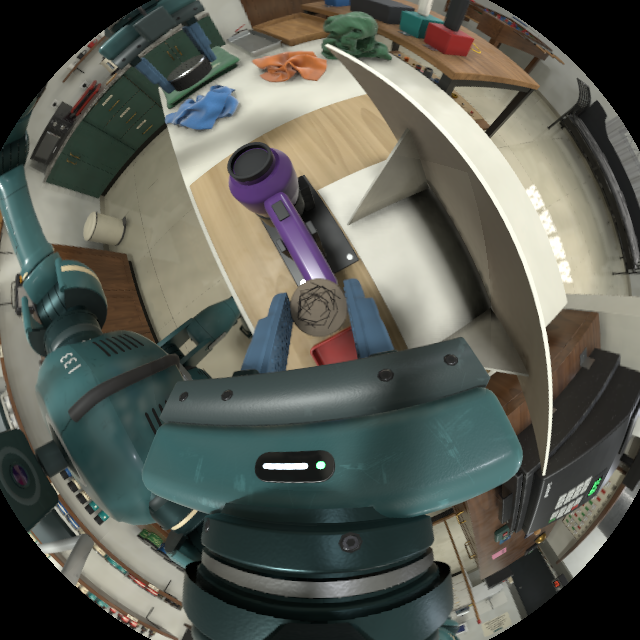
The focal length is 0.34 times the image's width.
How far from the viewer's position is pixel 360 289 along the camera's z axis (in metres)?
0.128

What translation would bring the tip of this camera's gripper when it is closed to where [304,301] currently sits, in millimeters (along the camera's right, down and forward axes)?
(-9, 3, -6)

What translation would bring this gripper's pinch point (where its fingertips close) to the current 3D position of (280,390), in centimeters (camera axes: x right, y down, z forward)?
(-1.0, 3.6, -9.0)

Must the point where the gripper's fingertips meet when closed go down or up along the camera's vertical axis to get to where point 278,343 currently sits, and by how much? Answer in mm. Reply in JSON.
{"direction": "down", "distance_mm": 27}

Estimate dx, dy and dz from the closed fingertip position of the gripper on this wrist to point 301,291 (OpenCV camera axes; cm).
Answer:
(-1.1, -0.4, -0.7)

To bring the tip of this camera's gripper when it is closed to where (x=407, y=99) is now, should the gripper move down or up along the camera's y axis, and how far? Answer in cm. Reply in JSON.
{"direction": "up", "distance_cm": 11.8}

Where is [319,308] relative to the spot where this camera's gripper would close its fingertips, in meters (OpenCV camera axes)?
(0.001, 0.008, -0.007)

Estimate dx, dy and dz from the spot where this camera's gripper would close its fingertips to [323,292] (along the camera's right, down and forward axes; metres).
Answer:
(0.004, -0.003, -0.008)

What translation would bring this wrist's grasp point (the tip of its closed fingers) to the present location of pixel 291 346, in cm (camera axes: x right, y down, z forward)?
(-4.7, 6.1, 21.7)

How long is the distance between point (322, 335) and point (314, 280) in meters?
0.037

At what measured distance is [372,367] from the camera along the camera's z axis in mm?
62

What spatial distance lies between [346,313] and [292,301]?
0.037 m

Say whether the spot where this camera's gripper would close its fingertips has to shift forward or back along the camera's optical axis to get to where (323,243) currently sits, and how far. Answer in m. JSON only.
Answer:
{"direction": "forward", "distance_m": 0.190}

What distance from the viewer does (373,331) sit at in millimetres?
94

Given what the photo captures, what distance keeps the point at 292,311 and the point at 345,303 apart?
3.6 cm

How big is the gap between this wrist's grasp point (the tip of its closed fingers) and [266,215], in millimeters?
168

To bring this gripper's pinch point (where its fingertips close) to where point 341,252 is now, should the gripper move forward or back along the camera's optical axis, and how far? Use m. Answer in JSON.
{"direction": "forward", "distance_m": 0.188}

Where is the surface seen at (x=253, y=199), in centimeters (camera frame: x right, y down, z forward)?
(-7.1, -12.8, 20.0)

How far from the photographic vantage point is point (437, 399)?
5.0 centimetres

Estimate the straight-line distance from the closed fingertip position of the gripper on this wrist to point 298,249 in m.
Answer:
0.077
